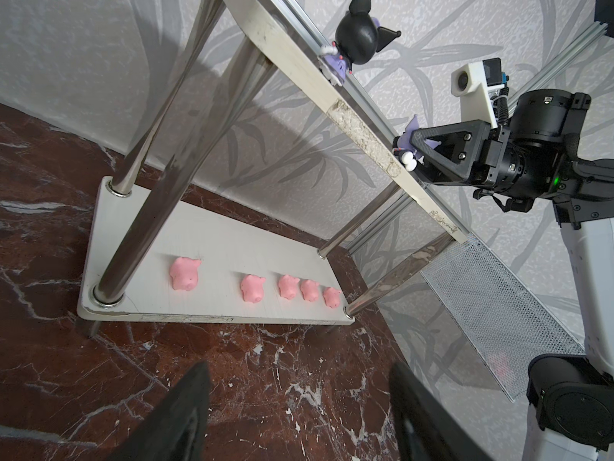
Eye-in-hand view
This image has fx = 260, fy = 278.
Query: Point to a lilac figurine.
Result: column 405, row 144
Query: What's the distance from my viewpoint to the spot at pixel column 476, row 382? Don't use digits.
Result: Seven hundred nineteen millimetres.
